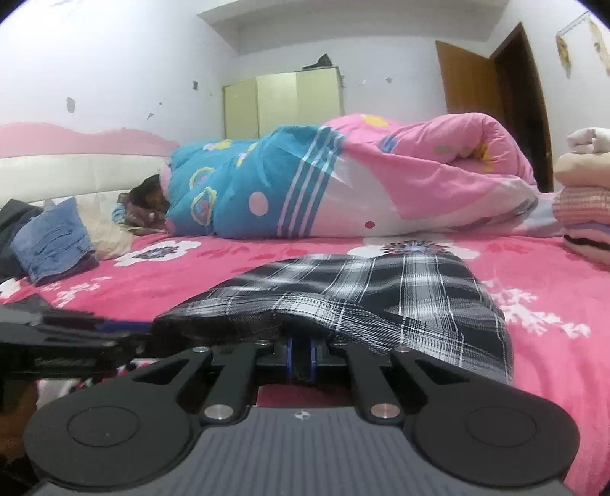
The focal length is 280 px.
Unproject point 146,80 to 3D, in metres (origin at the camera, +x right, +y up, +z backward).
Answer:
(-1.011, 1.176, -1.349)

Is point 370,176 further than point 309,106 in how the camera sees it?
No

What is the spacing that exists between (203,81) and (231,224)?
200.6 centimetres

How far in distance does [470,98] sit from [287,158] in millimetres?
2403

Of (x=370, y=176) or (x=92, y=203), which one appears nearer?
(x=370, y=176)

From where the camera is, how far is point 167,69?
5.000 ft

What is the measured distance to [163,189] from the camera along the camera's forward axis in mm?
1043

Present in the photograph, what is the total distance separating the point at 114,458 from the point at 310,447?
0.039m

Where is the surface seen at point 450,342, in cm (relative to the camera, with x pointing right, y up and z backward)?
(8.1, -4.4, -13.6)

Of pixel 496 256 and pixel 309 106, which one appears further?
pixel 309 106

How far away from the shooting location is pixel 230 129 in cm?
233.6

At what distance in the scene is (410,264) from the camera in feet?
0.858

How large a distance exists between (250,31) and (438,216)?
3.247 metres

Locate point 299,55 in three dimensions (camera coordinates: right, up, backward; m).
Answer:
(-0.035, 2.149, -2.380)

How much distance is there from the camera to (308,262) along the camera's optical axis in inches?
13.18

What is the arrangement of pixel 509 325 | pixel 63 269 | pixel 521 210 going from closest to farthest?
pixel 509 325
pixel 63 269
pixel 521 210

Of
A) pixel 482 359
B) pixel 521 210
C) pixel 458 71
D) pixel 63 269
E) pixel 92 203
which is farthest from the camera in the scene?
pixel 458 71

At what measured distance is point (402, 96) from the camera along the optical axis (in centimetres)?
227.9

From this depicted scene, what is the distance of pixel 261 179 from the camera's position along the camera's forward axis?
65.0 cm

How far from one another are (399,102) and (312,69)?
2.933 ft

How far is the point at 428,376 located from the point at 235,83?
2.787 metres

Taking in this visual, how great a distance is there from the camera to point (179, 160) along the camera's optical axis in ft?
3.378

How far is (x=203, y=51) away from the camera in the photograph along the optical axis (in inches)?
73.59
